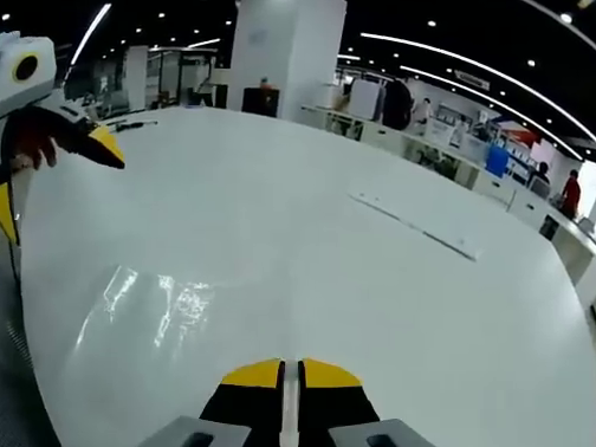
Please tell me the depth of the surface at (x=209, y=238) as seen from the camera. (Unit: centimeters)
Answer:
The camera is 31.8 centimeters from the surface at (x=209, y=238).
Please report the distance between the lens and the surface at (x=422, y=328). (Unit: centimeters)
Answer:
24.2 centimeters, roughly.
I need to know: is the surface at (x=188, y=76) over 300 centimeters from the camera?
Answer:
yes
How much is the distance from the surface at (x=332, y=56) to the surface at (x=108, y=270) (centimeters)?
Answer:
Around 305.7 centimeters, point to point.
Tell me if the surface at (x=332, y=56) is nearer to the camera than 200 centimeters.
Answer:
no
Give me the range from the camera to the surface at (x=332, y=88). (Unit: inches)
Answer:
I'd estimate 96.6 inches.
